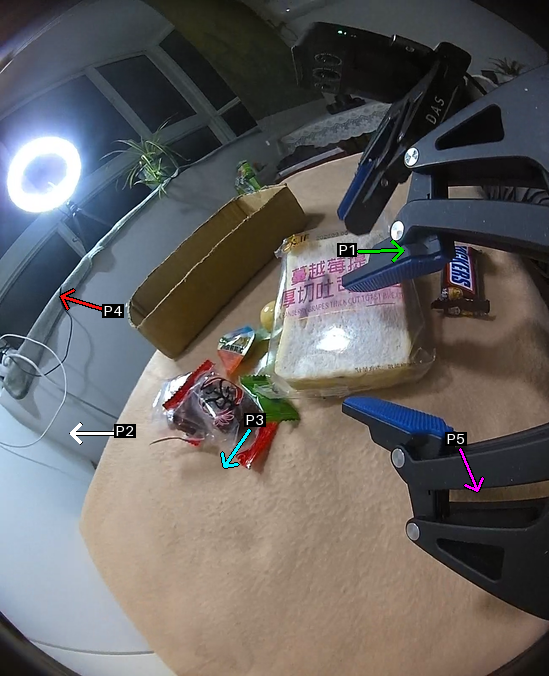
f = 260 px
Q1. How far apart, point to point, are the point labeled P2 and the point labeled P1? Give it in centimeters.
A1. 79.0

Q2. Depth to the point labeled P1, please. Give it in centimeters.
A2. 7.5

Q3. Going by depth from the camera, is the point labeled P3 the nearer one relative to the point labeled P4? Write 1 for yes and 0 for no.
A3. 1

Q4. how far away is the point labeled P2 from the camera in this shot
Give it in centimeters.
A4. 49.9

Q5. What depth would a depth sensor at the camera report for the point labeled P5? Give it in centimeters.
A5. 8.1

